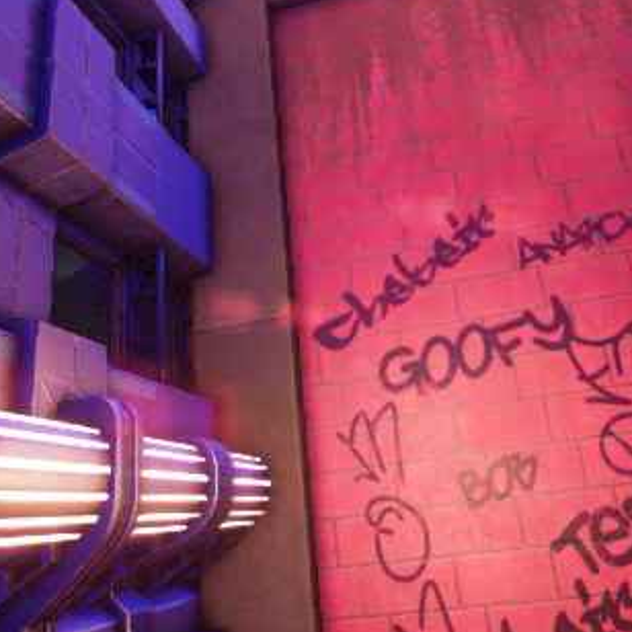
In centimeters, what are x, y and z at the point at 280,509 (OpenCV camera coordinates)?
(-37, 209, 737)

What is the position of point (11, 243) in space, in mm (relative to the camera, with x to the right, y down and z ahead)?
(-2433, -604, 5395)

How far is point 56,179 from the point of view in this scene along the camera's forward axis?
5.64 m

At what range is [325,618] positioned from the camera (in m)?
7.26

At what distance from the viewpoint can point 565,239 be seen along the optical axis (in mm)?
7579

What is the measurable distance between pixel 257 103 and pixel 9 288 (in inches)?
188

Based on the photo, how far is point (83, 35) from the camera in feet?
19.2

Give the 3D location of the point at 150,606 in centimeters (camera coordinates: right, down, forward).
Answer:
(-147, 259, 622)

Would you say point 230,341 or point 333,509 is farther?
point 230,341

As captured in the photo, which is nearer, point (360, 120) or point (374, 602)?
point (374, 602)

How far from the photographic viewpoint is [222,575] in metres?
7.36

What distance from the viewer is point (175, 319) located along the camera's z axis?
834cm

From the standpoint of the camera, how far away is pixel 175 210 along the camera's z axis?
7529 mm

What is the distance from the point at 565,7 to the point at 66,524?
838cm

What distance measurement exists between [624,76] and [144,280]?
642 cm

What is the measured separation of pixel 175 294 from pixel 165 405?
2.19 m

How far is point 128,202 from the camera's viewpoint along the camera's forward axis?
6490mm

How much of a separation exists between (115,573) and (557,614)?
14.0 ft

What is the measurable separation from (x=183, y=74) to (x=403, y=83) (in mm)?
3073

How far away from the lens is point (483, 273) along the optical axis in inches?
305

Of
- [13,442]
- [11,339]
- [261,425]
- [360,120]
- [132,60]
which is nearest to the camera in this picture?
[13,442]

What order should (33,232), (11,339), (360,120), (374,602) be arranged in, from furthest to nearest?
(360,120) > (374,602) > (33,232) > (11,339)
